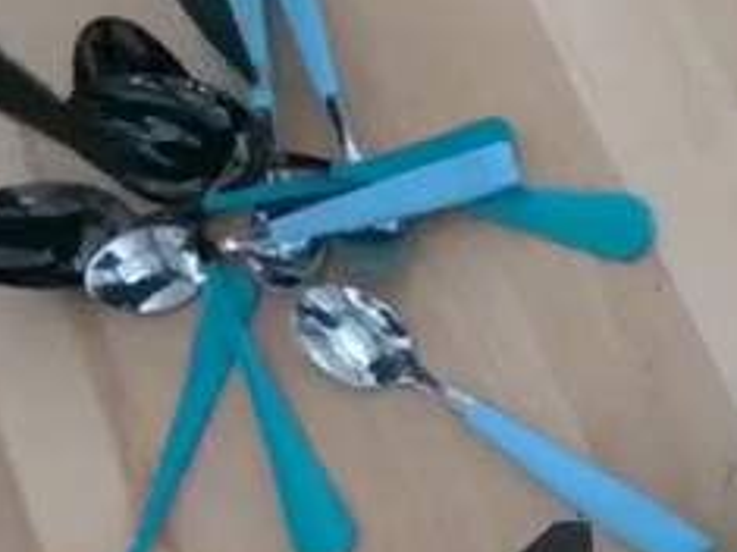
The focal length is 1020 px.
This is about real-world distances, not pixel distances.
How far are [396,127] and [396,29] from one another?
0.120 feet

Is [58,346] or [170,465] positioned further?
[58,346]

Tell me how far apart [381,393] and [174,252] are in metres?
0.088

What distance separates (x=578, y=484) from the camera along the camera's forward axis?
307 millimetres

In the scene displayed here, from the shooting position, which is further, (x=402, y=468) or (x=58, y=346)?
(x=58, y=346)

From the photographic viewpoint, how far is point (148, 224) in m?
0.375

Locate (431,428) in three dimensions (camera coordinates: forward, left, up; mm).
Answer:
(334, -21, -50)

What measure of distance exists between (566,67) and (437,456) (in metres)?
0.139

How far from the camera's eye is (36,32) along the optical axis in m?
0.431

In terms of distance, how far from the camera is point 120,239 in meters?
0.373

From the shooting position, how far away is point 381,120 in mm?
369

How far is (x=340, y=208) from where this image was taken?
0.348m

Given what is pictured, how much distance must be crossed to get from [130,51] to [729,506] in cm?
25.0

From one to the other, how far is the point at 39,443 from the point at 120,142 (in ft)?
0.360

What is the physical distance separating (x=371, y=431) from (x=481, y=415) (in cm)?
3.9

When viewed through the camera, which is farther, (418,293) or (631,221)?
(418,293)

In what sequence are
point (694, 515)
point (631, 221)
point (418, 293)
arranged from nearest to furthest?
point (694, 515) < point (631, 221) < point (418, 293)

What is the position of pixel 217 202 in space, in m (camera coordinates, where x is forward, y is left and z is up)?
(0.370, 0.049, 0.024)

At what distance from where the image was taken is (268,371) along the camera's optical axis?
359mm

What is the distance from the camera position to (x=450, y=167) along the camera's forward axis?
33.6 centimetres

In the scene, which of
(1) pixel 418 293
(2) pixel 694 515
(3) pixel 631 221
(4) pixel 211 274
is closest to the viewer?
(2) pixel 694 515

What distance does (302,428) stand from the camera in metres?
0.350

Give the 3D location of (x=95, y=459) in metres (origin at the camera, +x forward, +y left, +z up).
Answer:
(0.374, 0.092, -0.065)
